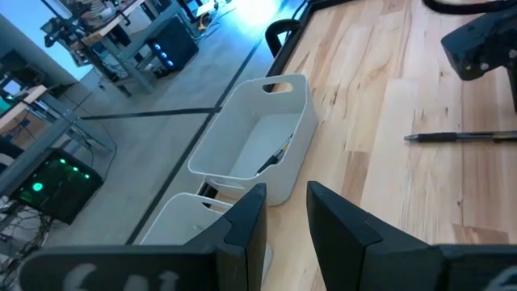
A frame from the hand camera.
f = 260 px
**Question:** How far is it from the fingertips to the black pen near (498, 137), in m? Roughly is fine. Tell me briefly.
**Answer:** Approximately 0.31 meters.

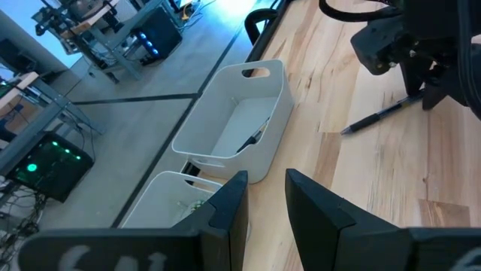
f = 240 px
**Question:** How far is it from the fingertips to the black pen near (411, 100), in m? Roughly is fine. Tell me briefly.
**Answer:** Approximately 0.32 meters.

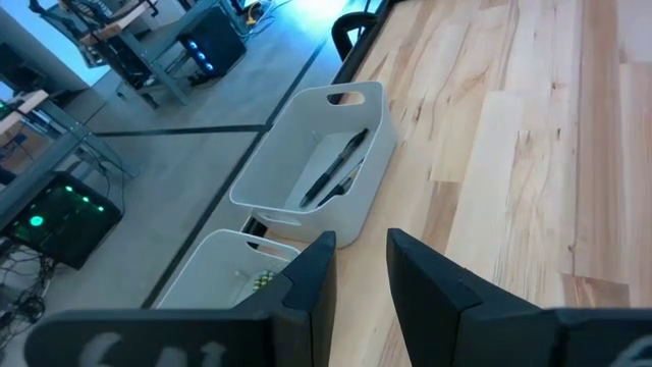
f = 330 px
**Question:** How far is it from the fingertips to the black pen near (357, 141), in m? Roughly is fine. Tell me briefly.
**Answer:** Approximately 0.36 meters.

